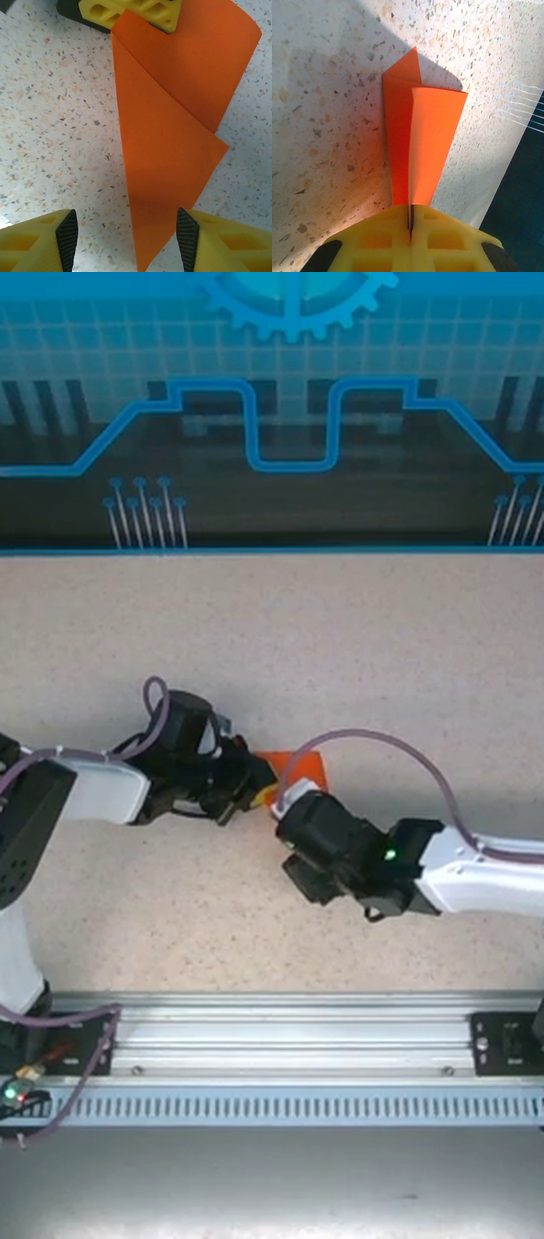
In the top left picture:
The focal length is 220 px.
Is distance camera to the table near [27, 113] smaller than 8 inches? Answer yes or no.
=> yes
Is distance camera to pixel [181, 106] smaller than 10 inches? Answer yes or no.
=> yes
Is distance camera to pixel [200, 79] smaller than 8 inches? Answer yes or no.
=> yes
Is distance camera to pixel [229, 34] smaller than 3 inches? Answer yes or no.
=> no
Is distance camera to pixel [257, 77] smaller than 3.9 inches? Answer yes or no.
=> no
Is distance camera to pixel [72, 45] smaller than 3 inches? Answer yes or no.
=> no
